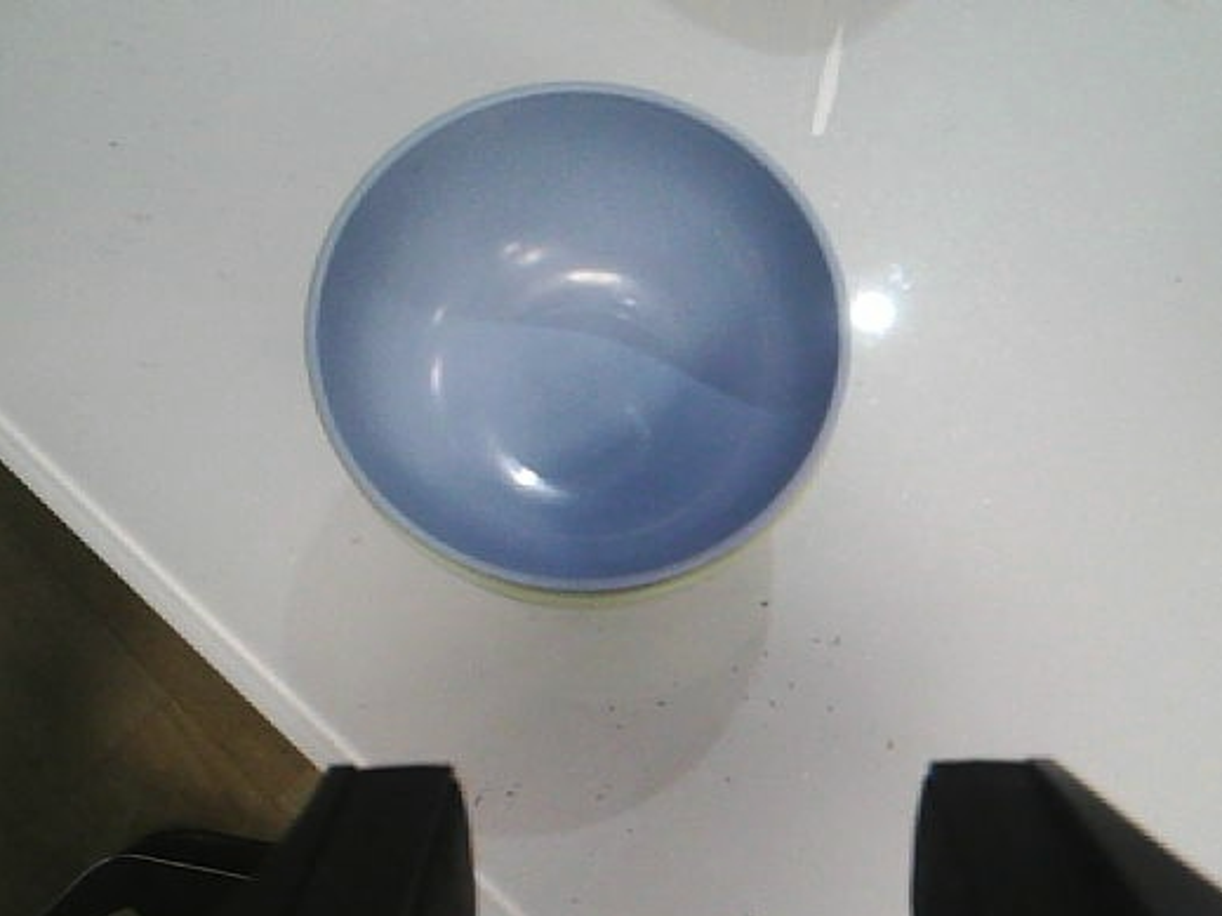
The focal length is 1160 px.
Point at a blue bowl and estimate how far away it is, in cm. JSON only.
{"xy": [575, 304], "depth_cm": 34.4}
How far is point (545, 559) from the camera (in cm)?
31.1
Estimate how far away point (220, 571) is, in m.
0.342
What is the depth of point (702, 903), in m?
0.312
